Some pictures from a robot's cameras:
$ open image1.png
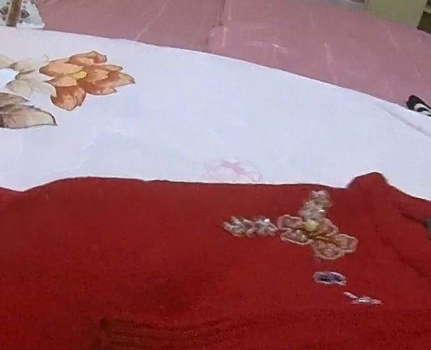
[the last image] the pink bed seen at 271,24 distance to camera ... 134 cm
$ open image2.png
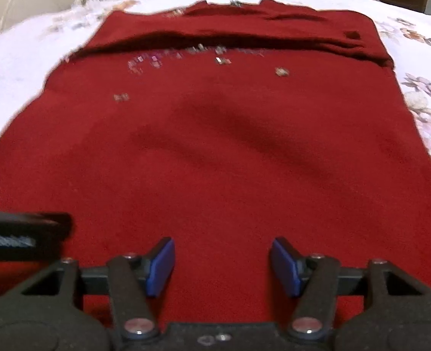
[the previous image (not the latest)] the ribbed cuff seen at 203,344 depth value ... 15 cm
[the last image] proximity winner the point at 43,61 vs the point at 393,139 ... the point at 393,139
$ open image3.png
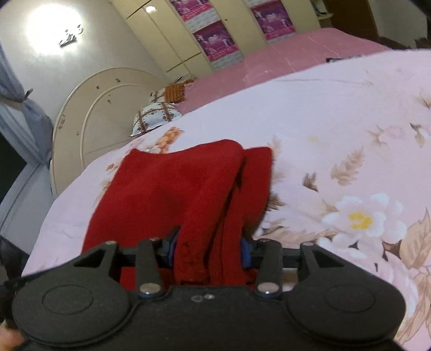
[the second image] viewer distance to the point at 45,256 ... 13 cm
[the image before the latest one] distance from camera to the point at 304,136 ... 21 cm
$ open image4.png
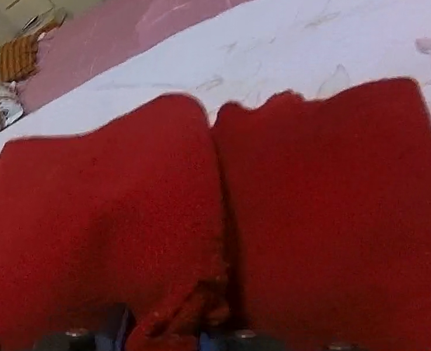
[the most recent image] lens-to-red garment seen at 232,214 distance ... 17 cm
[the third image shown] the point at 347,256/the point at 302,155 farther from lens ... the point at 302,155
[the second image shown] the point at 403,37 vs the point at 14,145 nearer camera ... the point at 14,145
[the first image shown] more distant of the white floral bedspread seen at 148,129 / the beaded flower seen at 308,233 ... the white floral bedspread
